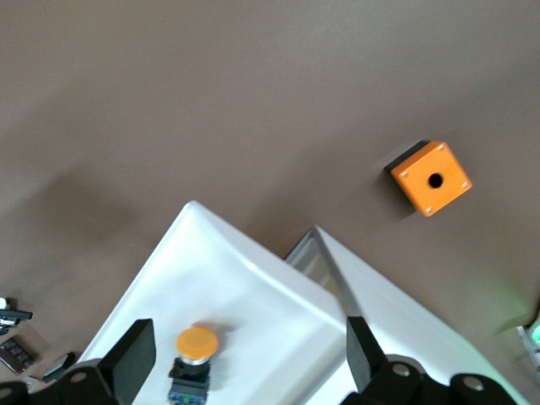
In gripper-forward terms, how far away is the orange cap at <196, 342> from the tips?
12.7cm
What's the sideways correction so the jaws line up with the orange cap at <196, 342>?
left by 5.8cm
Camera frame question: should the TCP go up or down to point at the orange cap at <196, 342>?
down
